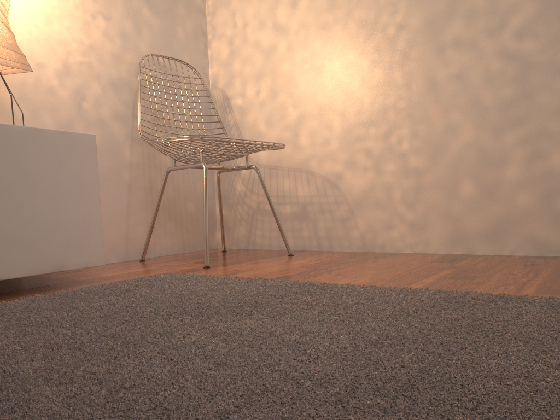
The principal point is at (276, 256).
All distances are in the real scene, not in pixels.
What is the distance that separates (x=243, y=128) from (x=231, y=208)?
41 cm

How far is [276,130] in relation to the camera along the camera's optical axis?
90.2 inches

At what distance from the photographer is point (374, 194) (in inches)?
80.7

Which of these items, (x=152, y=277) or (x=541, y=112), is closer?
(x=152, y=277)

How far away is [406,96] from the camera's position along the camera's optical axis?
6.34 feet

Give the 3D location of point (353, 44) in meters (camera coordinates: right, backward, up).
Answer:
(0.32, -2.03, 0.89)

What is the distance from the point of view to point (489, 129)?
177 cm

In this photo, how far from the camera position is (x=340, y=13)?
205 centimetres

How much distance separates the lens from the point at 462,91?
181 cm

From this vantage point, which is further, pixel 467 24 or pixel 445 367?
pixel 467 24

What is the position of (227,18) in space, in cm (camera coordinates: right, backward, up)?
(-24, -238, 118)

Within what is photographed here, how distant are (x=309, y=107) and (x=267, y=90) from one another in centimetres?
25

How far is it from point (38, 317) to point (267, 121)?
166cm

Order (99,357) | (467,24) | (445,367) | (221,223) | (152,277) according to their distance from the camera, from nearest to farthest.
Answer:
(445,367), (99,357), (152,277), (467,24), (221,223)

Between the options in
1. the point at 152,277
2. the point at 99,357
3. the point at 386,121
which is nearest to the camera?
the point at 99,357

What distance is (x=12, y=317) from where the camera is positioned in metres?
0.89

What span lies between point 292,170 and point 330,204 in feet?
0.84

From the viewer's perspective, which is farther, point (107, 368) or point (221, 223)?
point (221, 223)

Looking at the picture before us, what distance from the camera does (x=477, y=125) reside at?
5.89 ft

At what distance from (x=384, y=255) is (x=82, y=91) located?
4.44 feet

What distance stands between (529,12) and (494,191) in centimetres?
62

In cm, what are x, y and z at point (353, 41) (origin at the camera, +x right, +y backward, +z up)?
(32, -203, 90)

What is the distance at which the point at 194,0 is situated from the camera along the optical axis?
93.8 inches
